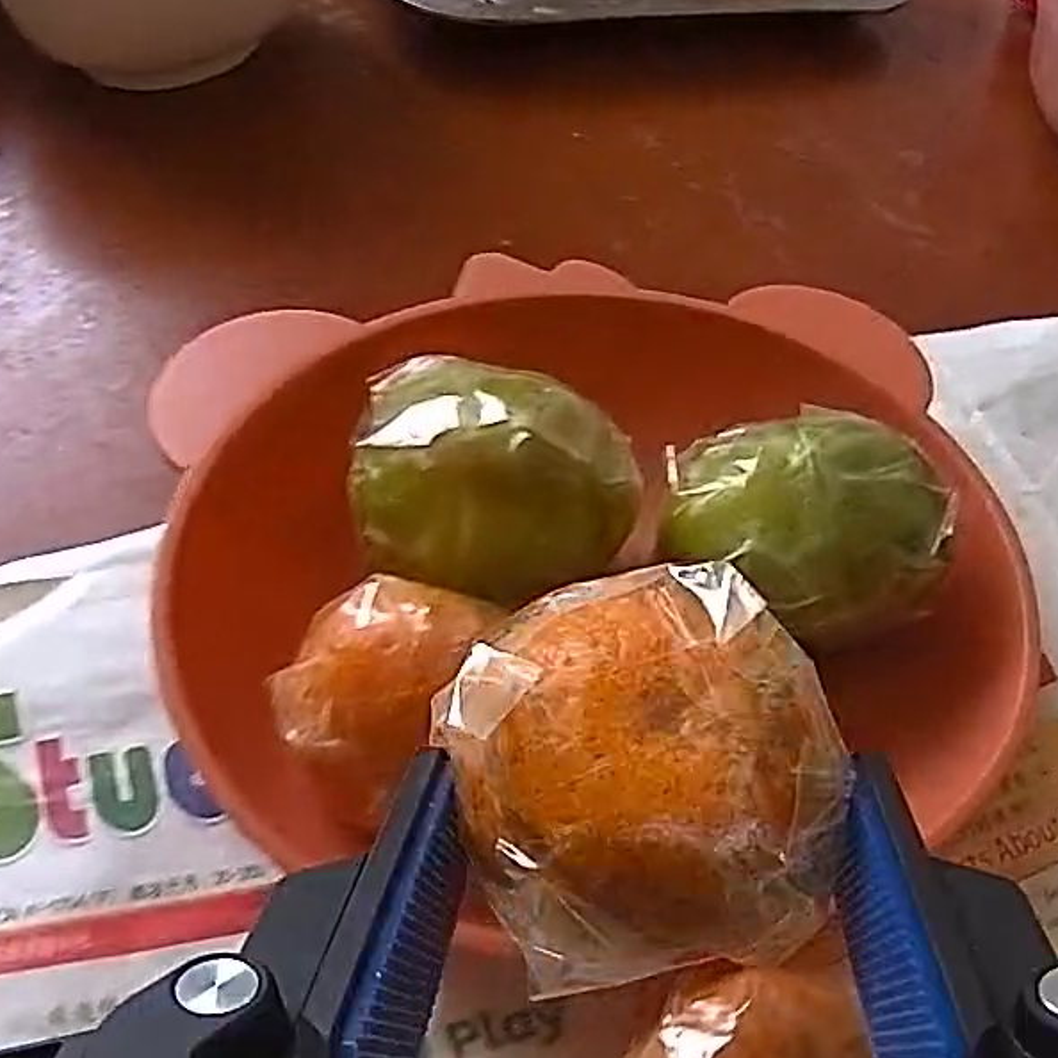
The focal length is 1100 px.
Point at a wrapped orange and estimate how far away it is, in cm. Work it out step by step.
Location: (376, 675)
Edges: (311, 770), (430, 586)
Size in pixels = √((430 - 311)² + (770 - 586)²) = 219 px
Actual size ≈ 3.2 cm
Distance from the camera = focal length × actual size / size in pixels = 1100 × 3.2 / 219 = 16.1 cm
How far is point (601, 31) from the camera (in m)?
0.346
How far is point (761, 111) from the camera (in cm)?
33.2
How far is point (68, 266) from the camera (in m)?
0.243
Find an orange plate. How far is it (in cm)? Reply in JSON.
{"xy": [252, 524], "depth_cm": 18.6}
